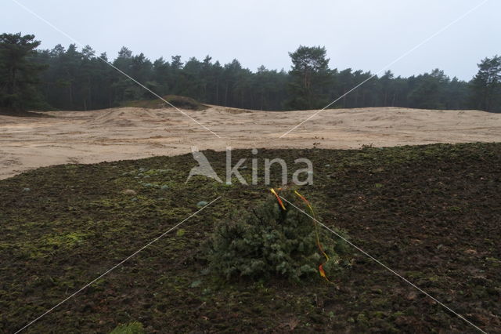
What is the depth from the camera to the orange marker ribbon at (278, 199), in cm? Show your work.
Opposite edges: (271, 188), (284, 210)
Actual size across the line of sight ≈ 21.4 cm
Apparent size = √((284 − 271)² + (210 − 188)²) = 26 px
Focal length ≈ 380 px
Distance from the camera = focal length × actual size ÷ apparent size = 380 × 21.4 ÷ 26 = 312.8 cm
